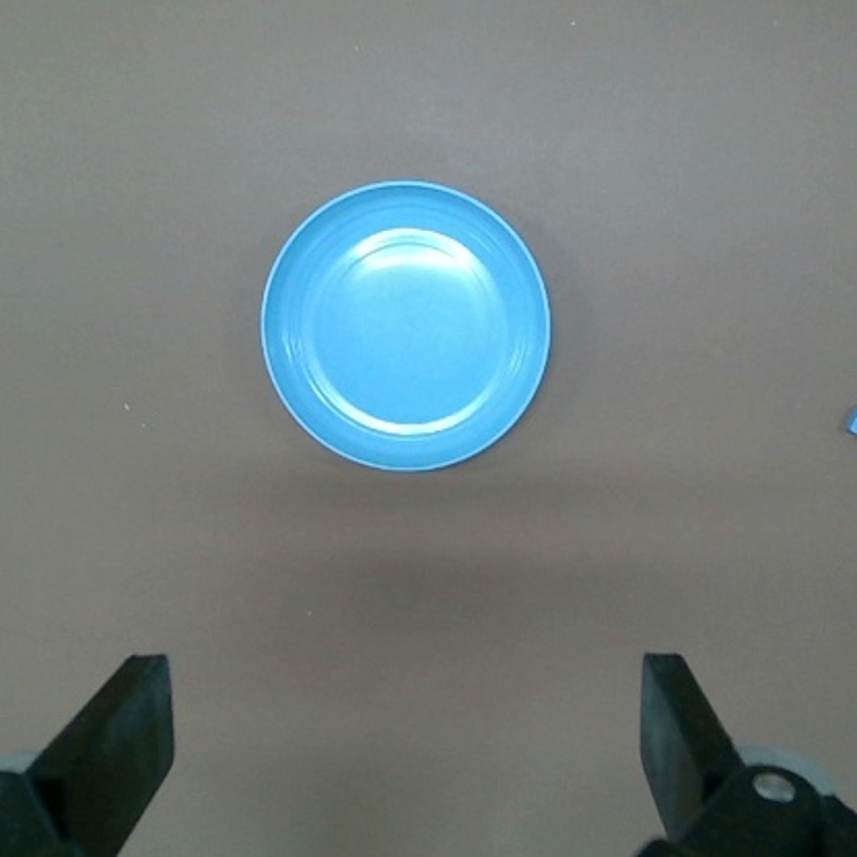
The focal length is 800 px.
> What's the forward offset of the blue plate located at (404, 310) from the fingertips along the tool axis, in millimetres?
about 405 millimetres
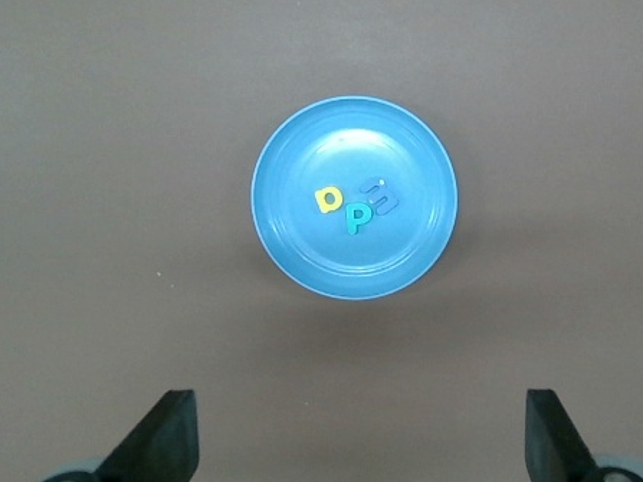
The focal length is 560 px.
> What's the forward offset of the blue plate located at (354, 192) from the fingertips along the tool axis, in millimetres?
about 393 millimetres
